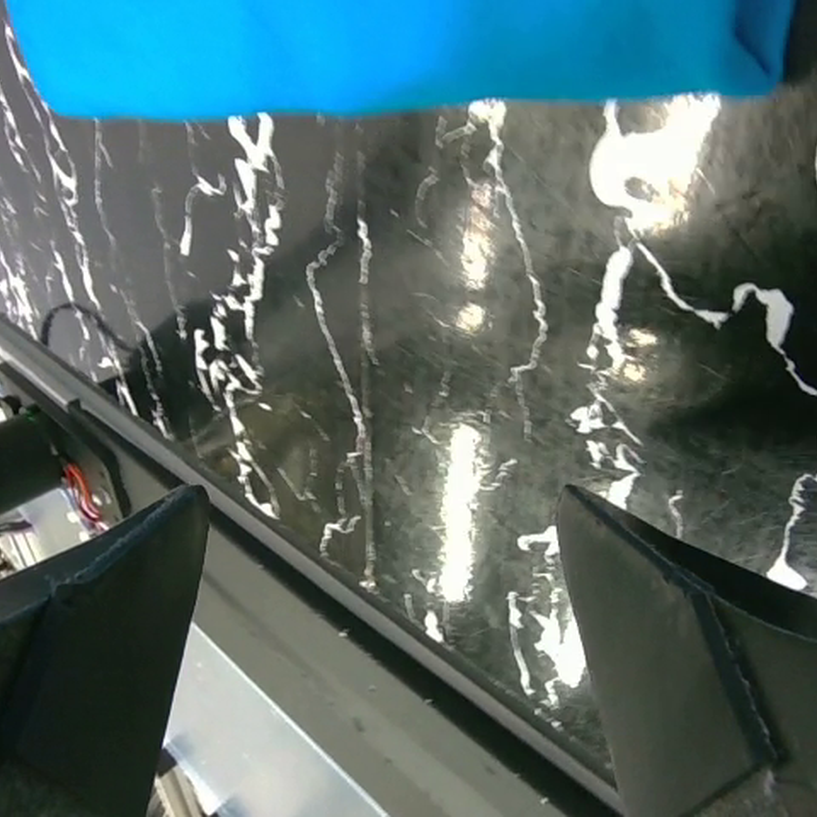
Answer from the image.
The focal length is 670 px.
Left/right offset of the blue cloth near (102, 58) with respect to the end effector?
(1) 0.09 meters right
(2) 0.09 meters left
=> 2
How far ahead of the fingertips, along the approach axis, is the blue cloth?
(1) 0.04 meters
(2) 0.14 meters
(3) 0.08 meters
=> 2
